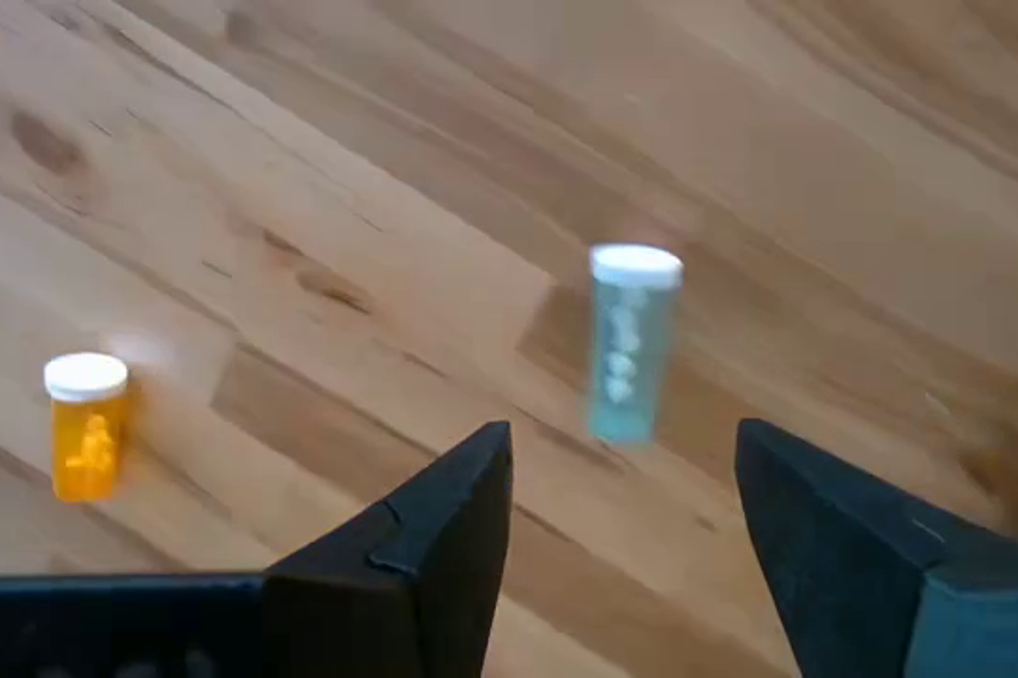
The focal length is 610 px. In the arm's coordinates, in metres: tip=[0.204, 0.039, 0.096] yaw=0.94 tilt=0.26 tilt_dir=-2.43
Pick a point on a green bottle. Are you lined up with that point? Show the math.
Green bottle: at (624, 349)
Spot straight below the gripper: (686, 303)
Error right in the image: about -0.020 m
Error up in the image: about -0.017 m
Image right, in the arm's axes = (cos(yaw), sin(yaw)) = (cos(0.94), sin(0.94)) = (0.590, 0.808)
Image up, in the arm's axes = (-sin(yaw), cos(yaw)) = (-0.808, 0.590)
Move = error right * image right + error up * image up = -0.020 * (0.590, 0.808) + (-0.017) * (-0.808, 0.590) = (0.002, -0.026) m
New position = tip + move = (0.204, 0.039) + (0.002, -0.026) = (0.206, 0.013) m
Distance to move = sqrt(0.002^2 + (-0.026)^2) = 0.026 m
Lined up (within 0.02 m)? 0.026 >= 0.02, so no
